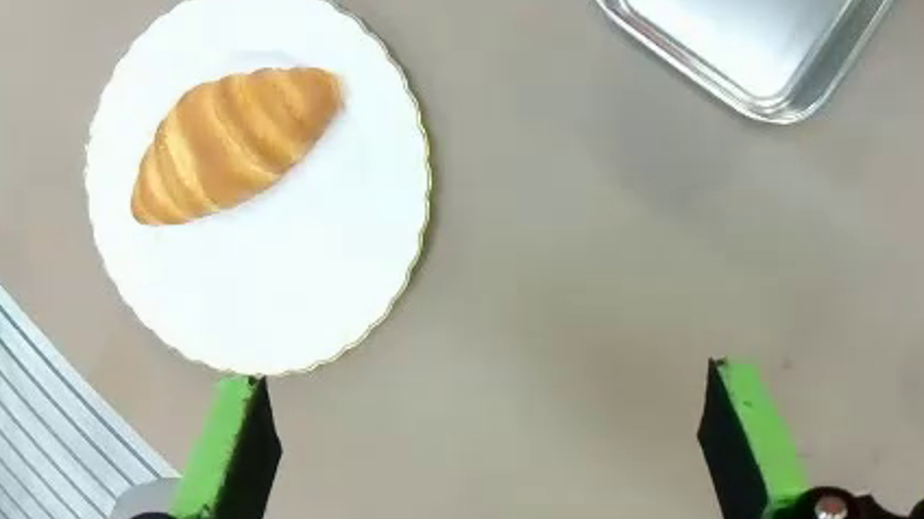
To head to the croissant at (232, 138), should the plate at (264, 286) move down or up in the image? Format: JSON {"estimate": "up"}
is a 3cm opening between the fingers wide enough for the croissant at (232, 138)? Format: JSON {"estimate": false}
